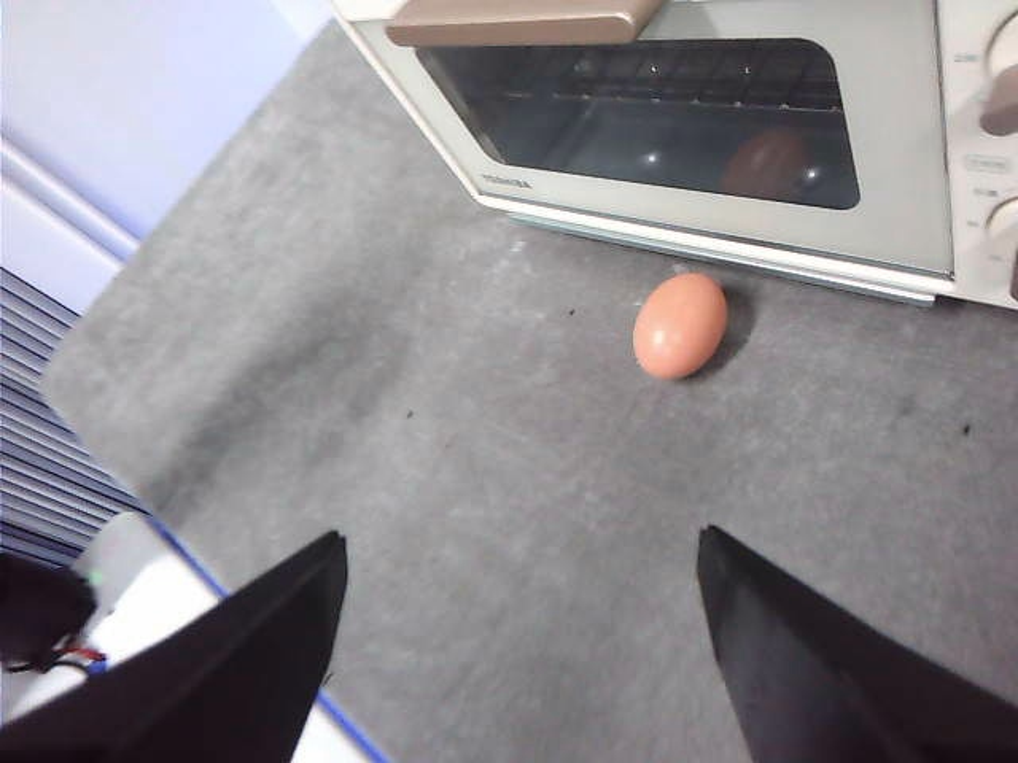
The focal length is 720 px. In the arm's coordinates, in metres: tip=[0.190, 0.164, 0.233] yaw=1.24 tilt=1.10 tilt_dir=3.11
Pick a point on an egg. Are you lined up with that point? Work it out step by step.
Egg: at (684, 317)
Going straight down, the gripper lands at: (796, 753)
Error right in the picture ~ -0.003 m
Error up in the picture ~ 0.187 m
Picture right, in the arm's axes = (cos(yaw), sin(yaw)) = (cos(1.24), sin(1.24)) = (0.325, 0.946)
Picture up, in the arm's axes = (-sin(yaw), cos(yaw)) = (-0.946, 0.325)
Move = error right * picture right + error up * picture up = -0.003 * (0.325, 0.946) + 0.187 * (-0.946, 0.325) = (-0.178, 0.058) m
New position = tip + move = (0.190, 0.164) + (-0.178, 0.058) = (0.012, 0.222) m
Distance to move = sqrt((-0.178)**2 + 0.058**2) = 0.187 m
Lined up (within 0.02 m)? 0.187 >= 0.02, so no
